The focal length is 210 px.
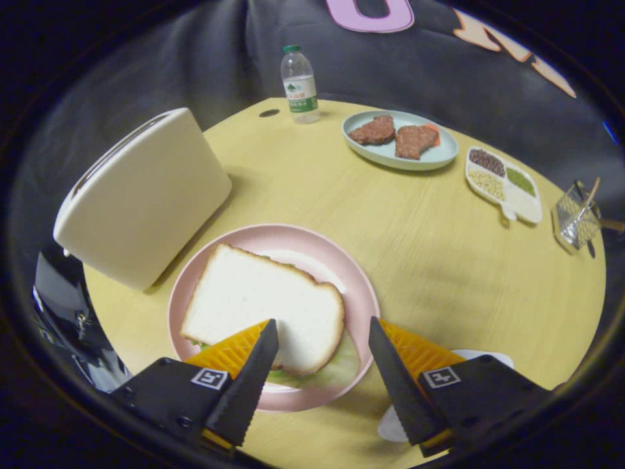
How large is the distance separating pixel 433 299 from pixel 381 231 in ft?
0.349

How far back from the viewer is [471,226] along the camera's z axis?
0.224 meters

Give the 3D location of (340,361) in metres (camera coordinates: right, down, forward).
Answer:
(0.021, 0.120, 0.147)

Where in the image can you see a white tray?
(502, 358)

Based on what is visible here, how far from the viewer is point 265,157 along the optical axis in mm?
351

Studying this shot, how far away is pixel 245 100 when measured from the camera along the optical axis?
621 millimetres

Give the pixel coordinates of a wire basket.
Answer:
(579,217)

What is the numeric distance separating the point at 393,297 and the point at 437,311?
0.170 ft

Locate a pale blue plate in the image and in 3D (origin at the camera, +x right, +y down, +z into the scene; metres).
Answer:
(387,156), at (0.102, -0.127, 0.270)

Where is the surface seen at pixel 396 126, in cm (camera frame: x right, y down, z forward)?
(16.4, -25.8, 36.0)

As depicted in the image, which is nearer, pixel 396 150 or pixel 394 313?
pixel 394 313

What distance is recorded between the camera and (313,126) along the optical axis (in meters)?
0.404

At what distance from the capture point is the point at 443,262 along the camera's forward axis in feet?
0.672

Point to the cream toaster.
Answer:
(144, 195)

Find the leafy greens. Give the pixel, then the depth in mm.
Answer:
[335,372], 141 mm

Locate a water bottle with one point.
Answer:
(300, 85)

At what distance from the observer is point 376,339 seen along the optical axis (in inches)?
4.71

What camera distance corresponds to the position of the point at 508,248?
197 millimetres

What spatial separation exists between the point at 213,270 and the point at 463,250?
28.4cm

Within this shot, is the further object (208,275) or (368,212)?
(368,212)

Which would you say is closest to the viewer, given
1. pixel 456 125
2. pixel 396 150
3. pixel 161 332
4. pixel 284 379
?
pixel 284 379

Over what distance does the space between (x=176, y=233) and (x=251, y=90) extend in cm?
71.5

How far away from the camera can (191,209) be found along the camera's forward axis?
0.243m
